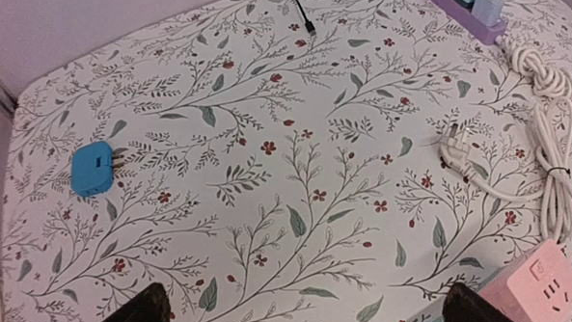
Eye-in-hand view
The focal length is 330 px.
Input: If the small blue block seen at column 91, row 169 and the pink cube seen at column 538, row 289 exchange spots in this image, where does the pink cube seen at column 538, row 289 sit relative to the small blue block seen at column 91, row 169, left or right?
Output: left
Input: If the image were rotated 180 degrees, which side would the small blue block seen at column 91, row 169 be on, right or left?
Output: right
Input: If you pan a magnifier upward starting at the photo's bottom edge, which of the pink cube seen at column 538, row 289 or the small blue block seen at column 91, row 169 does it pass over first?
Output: the pink cube
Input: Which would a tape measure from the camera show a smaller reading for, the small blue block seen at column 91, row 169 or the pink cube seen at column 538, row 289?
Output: the pink cube
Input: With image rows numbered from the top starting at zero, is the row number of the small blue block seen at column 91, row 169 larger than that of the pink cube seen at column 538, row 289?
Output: no
